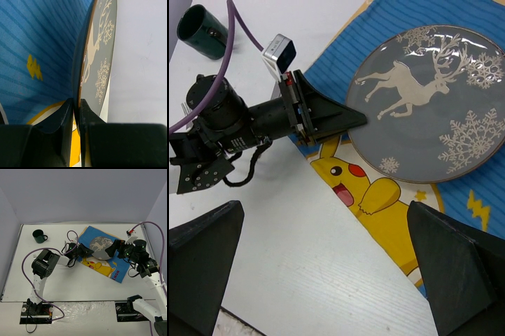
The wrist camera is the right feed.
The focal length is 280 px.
| fingertips → the plate located at (438,105) | 28 centimeters. |
